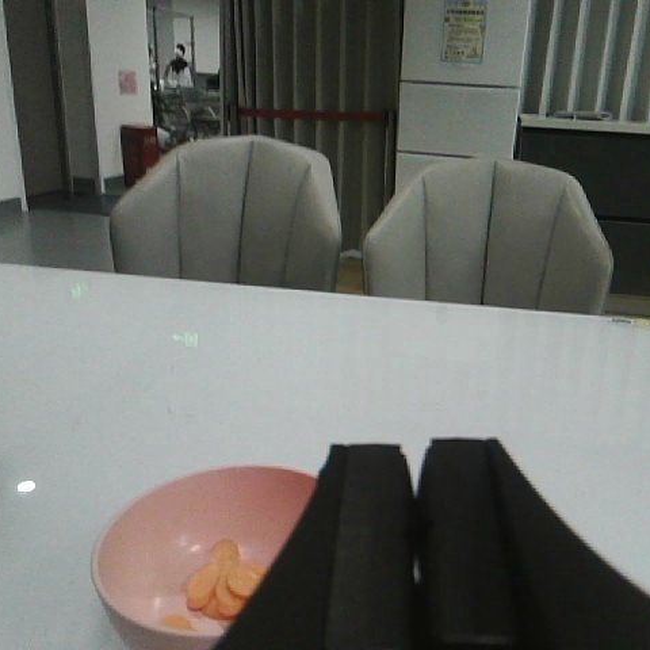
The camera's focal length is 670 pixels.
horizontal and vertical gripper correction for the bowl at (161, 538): 14cm left / 18cm down
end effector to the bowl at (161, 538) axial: 20cm
